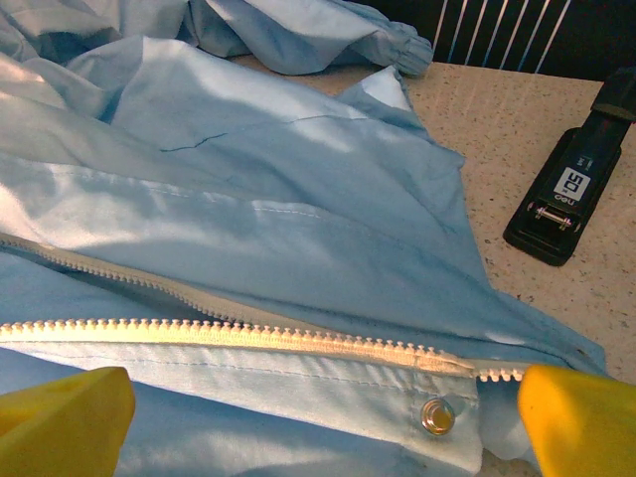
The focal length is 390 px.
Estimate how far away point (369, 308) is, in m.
0.155
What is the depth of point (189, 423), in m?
0.146
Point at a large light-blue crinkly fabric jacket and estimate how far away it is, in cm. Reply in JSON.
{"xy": [193, 188], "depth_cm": 18.5}
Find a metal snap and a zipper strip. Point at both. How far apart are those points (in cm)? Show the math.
Metal snap: pixel (438, 414), depth ≈ 12.5 cm
Zipper strip: pixel (303, 337), depth ≈ 13.2 cm
Offset across the image ≈ 5.0 cm
Depth offset = 13.2 - 12.5 = 0.7 cm
Straight-line distance = √(offset across the image² + depth offset²) = √(5.0² + 0.7²) = 5.0 cm
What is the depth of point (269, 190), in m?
0.218
